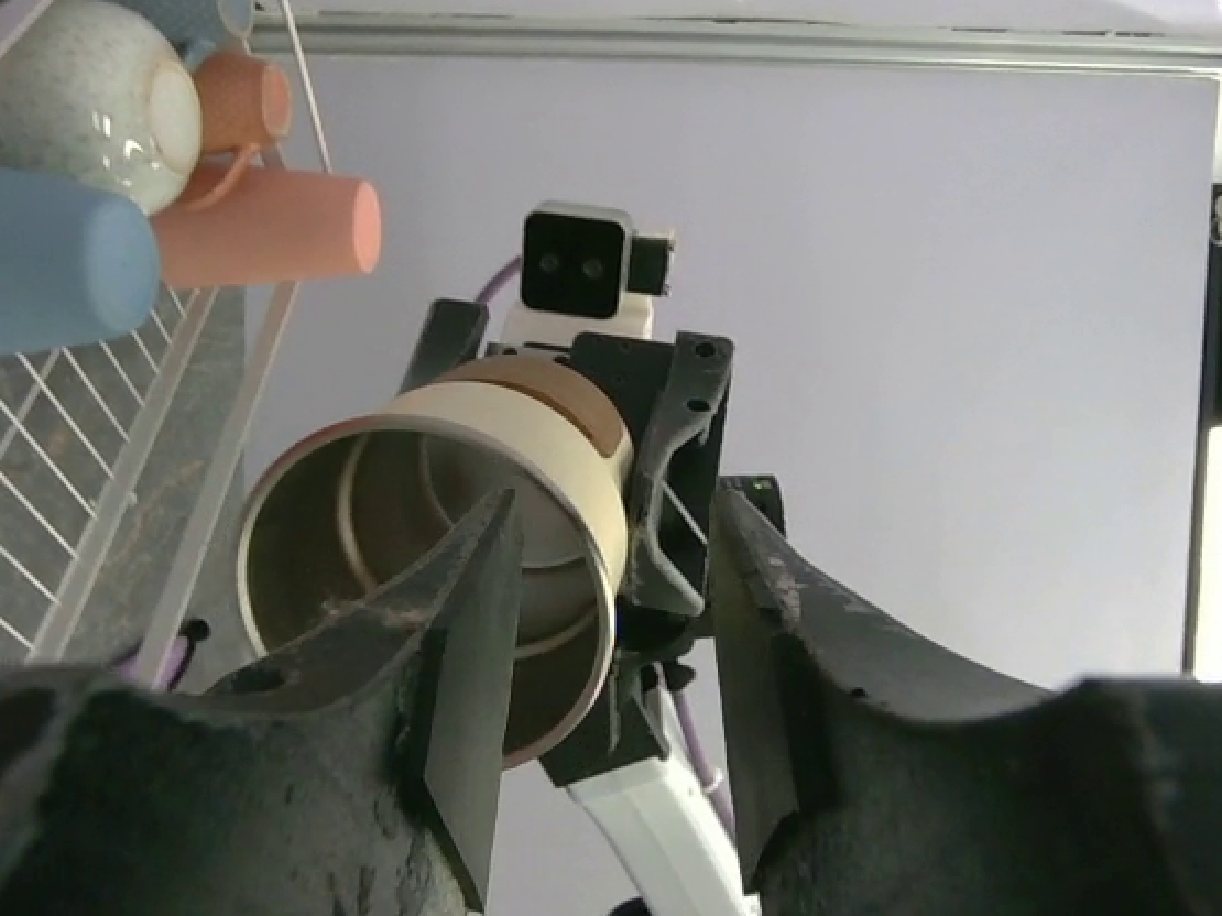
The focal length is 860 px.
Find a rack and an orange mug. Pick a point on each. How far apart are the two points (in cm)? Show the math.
Rack: at (31, 445), depth ~ 48.8 cm
Orange mug: at (247, 102), depth ~ 48.7 cm
Gap across the image ~ 23.3 cm
Depth gap = 48.8 - 48.7 = 0.1 cm
Distance = sqrt(gap across the image**2 + depth gap**2) = sqrt(23.3**2 + 0.1**2) = 23.3 cm
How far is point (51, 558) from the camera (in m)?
0.51
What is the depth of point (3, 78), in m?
0.34
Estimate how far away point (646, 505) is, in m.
0.21
